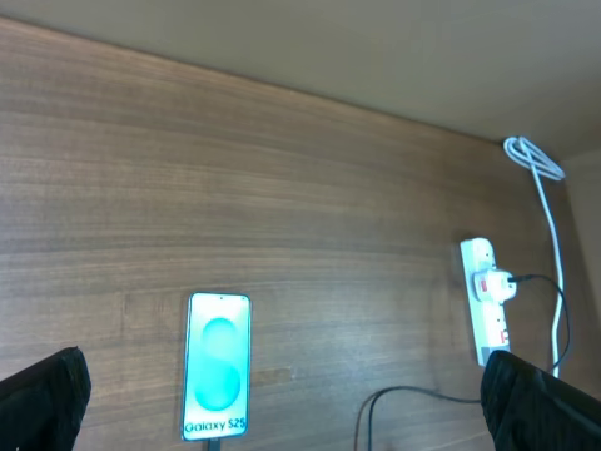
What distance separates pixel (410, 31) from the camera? about 49.4 cm
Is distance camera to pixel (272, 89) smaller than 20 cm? no
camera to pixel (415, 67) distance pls about 56.6 cm
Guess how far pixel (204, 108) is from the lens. about 50.4 cm
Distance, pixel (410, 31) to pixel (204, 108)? about 26.8 cm
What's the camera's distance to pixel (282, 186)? about 53.5 cm
